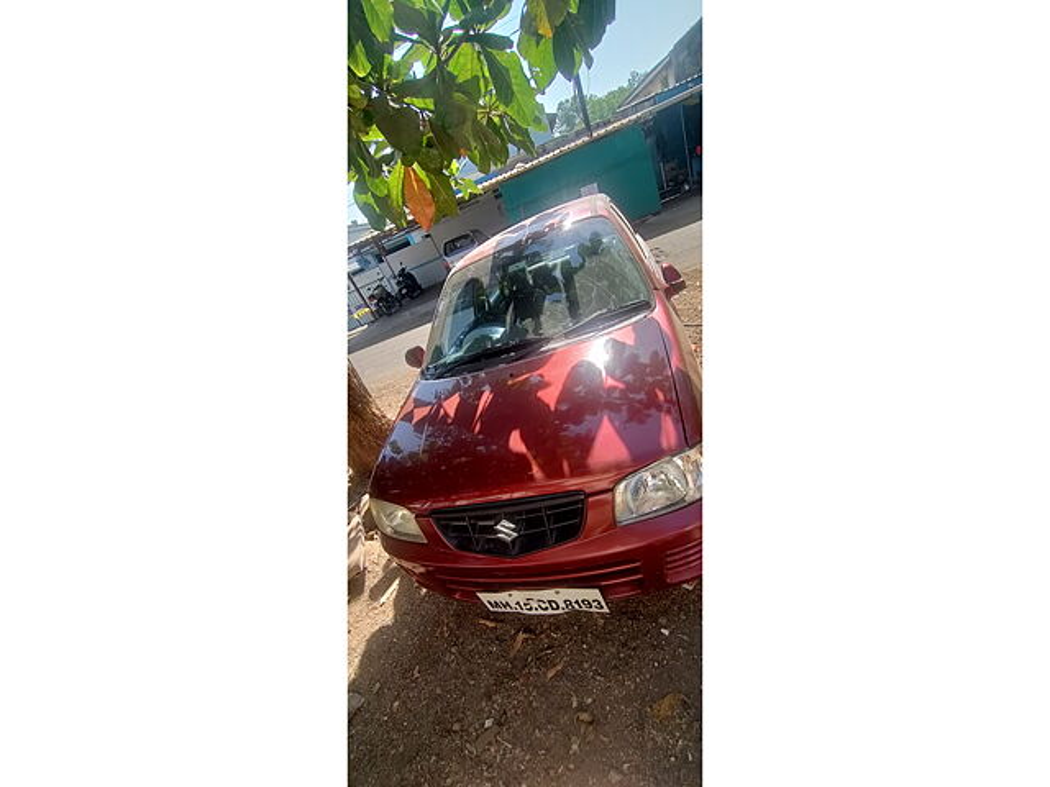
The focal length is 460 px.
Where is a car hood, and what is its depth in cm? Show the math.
Location: (535, 425)
Edges: (374, 474), (673, 382)
Apparent size = sqrt((673 - 374)**2 + (474 - 382)**2) = 313 px
True size ~ 131.3 cm
Distance from the camera = focal length * true size / apparent size = 460 * 131.3 / 313 = 193.0 cm
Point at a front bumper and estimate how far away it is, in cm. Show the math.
Location: (571, 559)
Edges: (404, 569), (699, 546)
Apparent size = sqrt((699 - 404)**2 + (569 - 546)**2) = 296 px
True size ~ 111.6 cm
Distance from the camera = focal length * true size / apparent size = 460 * 111.6 / 296 = 173.4 cm
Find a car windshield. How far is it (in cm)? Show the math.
Location: (535, 294)
Edges: (429, 341), (632, 254)
Apparent size = sqrt((632 - 429)**2 + (341 - 254)**2) = 221 px
True size ~ 124.9 cm
Distance from the camera = focal length * true size / apparent size = 460 * 124.9 / 221 = 260.0 cm
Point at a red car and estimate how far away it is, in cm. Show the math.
Location: (550, 425)
Edges: (514, 609), (593, 195)
Apparent size = sqrt((593 - 514)**2 + (609 - 195)**2) = 421 px
True size ~ 177.1 cm
Distance from the camera = focal length * true size / apparent size = 460 * 177.1 / 421 = 193.5 cm
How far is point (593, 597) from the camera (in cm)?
178.3
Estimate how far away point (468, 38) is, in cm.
142.0
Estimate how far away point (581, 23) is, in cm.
135.4
